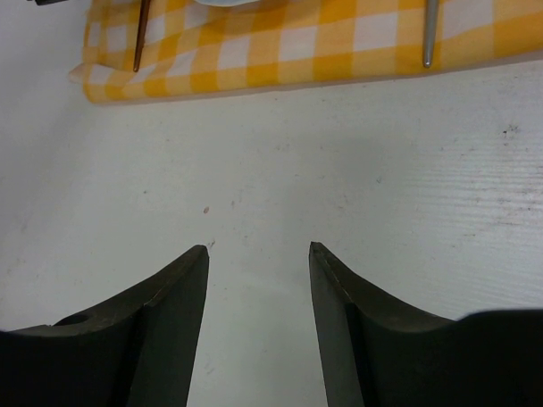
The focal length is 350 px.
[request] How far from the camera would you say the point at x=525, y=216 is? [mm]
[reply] 176
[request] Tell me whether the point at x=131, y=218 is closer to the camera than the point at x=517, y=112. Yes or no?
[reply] no
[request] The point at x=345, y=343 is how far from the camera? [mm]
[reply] 77
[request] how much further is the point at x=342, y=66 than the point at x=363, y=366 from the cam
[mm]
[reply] 161
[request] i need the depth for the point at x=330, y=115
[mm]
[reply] 235
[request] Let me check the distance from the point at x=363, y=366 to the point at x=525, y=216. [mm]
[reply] 160
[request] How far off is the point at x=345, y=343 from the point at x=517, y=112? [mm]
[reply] 176
